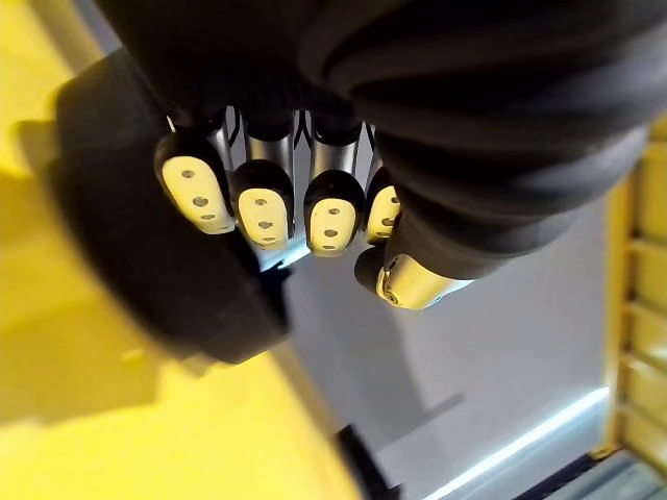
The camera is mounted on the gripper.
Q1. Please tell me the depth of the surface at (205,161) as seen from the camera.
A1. Roughly 3.6 in from the viewpoint.

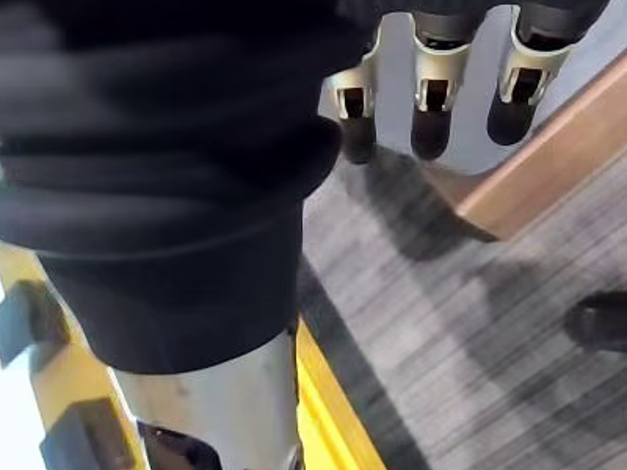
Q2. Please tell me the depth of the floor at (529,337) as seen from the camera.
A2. Roughly 22.4 in from the viewpoint.

